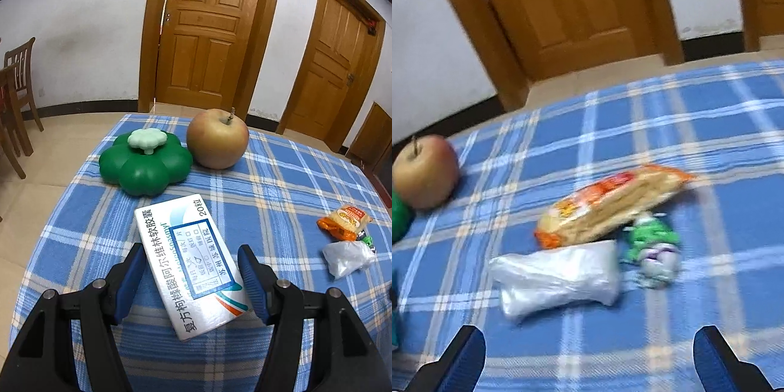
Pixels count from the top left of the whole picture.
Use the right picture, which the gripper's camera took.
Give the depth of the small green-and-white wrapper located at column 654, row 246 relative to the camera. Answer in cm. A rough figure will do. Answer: 17 cm
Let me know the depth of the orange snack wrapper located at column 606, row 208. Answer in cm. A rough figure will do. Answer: 19 cm
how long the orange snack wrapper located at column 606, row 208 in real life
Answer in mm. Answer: 97 mm
